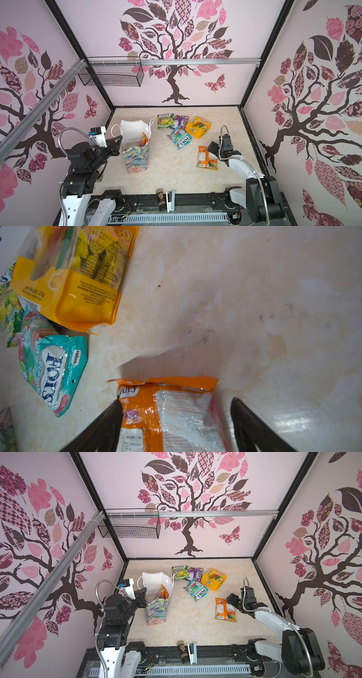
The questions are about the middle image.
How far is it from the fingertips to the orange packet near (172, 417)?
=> From the end effector fingertips to the orange packet near (172, 417) it is 3.9 centimetres.
